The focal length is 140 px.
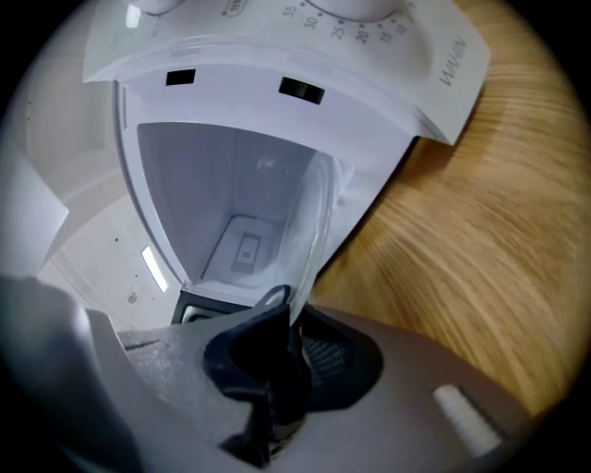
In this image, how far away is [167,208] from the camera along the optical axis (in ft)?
0.418

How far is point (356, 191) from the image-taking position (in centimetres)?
9.9

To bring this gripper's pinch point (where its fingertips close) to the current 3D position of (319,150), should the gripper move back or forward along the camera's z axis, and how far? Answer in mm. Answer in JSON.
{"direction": "back", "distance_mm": 27}

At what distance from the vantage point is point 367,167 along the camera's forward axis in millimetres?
85

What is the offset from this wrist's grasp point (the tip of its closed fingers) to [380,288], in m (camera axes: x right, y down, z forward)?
(0.075, -0.010, -0.009)

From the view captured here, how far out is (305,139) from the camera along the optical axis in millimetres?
75

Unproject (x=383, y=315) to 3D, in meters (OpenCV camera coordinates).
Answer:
(0.066, 0.061, 0.086)

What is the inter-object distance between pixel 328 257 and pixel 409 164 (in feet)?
0.400

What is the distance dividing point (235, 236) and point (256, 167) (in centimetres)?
18.9

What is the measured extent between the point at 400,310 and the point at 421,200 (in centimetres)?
7.8

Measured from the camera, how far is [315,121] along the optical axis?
6.7 centimetres

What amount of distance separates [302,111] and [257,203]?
13.75 inches

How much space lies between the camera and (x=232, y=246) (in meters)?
0.342

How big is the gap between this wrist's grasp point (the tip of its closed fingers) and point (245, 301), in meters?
0.195

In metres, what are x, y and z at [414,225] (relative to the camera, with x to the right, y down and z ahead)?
(0.083, -0.006, 0.080)

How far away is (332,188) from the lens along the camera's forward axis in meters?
0.109

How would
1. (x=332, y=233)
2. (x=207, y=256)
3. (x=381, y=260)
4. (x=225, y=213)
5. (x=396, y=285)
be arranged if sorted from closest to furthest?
(x=396, y=285)
(x=381, y=260)
(x=332, y=233)
(x=207, y=256)
(x=225, y=213)

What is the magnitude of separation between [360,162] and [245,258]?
32.5cm

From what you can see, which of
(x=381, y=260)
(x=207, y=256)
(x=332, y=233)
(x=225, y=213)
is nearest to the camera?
(x=381, y=260)

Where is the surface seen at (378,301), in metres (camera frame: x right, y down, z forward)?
(0.066, 0.054, 0.096)

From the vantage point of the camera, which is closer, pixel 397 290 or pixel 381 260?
pixel 397 290

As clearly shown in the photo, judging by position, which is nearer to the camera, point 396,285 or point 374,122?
point 374,122

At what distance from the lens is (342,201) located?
10.7 centimetres

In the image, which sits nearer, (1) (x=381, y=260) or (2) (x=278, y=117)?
(2) (x=278, y=117)

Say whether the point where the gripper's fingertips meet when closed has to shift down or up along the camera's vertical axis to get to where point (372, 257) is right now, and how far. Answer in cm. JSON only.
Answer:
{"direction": "up", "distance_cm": 3.3}

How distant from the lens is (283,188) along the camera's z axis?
0.359 metres

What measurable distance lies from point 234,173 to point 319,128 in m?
0.311
